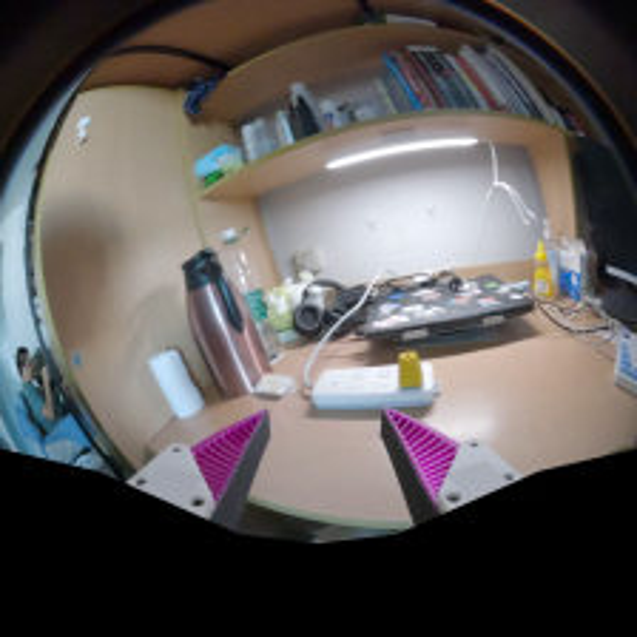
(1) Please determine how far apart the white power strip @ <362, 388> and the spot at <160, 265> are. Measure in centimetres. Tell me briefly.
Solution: About 47.3 cm, straight-line.
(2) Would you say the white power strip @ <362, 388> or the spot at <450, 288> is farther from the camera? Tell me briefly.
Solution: Farther: the spot at <450, 288>
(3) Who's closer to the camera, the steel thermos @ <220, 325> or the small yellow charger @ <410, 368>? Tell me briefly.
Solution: It's the small yellow charger.
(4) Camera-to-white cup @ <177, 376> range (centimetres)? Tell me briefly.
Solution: It's about 40.2 cm away.
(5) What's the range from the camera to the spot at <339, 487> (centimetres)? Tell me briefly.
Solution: 22.0 cm or so.
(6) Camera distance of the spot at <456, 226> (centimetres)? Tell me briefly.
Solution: Somewhere near 71.4 cm.
